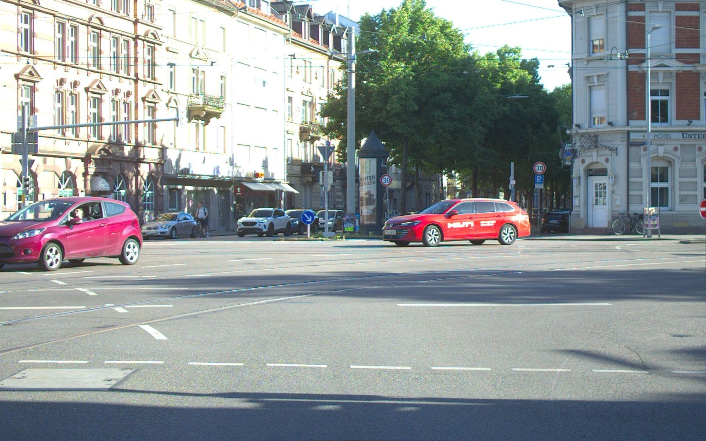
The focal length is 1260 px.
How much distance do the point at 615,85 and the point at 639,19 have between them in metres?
3.16

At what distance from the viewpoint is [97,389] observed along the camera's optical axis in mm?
9321

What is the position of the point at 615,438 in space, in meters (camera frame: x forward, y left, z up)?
(8.00, -1.68, -1.41)

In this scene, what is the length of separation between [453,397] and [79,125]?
50787 millimetres

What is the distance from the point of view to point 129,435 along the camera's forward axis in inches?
308

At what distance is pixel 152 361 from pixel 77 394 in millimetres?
1894

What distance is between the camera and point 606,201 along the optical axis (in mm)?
59237

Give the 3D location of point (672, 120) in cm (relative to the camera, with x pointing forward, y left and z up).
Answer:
(5768, -1474, 436)

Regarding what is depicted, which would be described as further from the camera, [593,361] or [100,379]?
[593,361]

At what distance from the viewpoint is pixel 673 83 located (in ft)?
189

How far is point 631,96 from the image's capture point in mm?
57561

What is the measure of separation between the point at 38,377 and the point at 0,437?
7.87 feet

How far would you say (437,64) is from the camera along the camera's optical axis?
69.9 meters

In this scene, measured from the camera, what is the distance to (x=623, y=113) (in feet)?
190

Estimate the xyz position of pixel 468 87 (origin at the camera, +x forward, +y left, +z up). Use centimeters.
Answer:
(6908, -646, 702)

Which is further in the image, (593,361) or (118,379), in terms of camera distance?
(593,361)

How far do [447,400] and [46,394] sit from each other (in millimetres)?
2926

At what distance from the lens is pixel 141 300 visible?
17429 mm

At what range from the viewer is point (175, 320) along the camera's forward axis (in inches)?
580

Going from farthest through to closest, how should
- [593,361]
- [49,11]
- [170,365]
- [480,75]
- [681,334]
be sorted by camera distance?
[480,75], [49,11], [681,334], [593,361], [170,365]

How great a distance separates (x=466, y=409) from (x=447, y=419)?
1.64 feet

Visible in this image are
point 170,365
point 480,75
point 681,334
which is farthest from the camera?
point 480,75

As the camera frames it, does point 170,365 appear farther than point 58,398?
Yes
